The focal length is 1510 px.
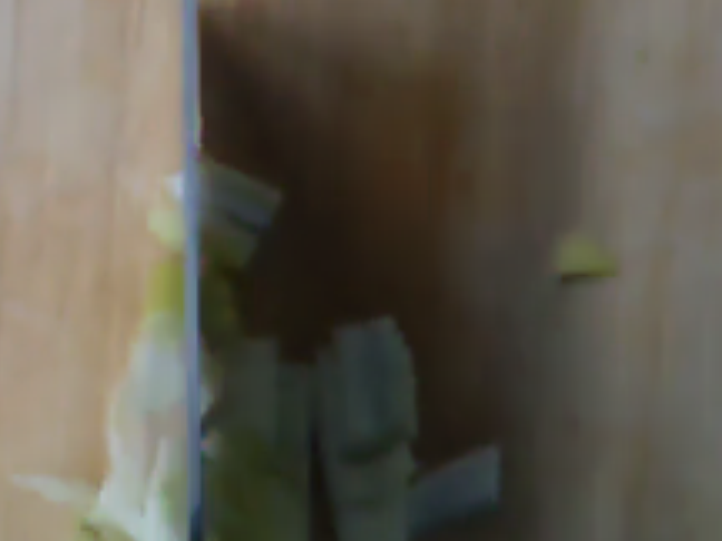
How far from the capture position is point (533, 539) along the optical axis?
0.294 metres

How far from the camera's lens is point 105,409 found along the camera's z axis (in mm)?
283

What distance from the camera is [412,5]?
0.271 meters

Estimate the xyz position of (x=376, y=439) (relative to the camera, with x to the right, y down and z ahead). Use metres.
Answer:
(0.003, 0.031, 0.280)

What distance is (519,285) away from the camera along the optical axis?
0.929ft

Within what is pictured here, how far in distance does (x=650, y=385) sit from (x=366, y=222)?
0.061m

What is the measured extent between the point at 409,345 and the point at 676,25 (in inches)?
2.98

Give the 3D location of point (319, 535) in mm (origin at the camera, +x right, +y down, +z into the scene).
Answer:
(-8, 48, 280)

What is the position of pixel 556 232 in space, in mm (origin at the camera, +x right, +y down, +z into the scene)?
(36, -7, 282)

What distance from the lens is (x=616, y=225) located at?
28.2 cm

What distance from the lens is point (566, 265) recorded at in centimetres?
28.3

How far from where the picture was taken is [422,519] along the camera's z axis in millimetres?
290

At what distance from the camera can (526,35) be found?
0.898ft

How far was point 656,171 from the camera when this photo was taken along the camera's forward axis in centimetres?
28.0

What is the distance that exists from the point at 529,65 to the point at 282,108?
0.149 feet

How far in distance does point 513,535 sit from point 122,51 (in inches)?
4.61
